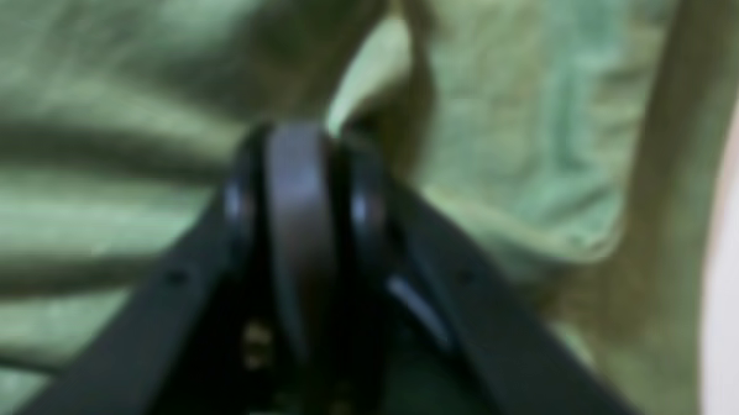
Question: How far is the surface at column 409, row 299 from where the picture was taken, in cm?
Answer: Somewhere near 8.6 centimetres.

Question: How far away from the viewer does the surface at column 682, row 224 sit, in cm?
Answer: Maybe 11.8 centimetres.

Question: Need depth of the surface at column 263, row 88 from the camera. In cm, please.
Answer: I'd say 12.1 centimetres.

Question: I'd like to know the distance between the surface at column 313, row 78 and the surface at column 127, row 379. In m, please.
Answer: I get 0.071 metres.

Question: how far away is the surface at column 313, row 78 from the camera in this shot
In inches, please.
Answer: 4.8 inches from the camera.

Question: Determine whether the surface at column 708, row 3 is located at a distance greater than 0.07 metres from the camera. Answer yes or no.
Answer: Yes.

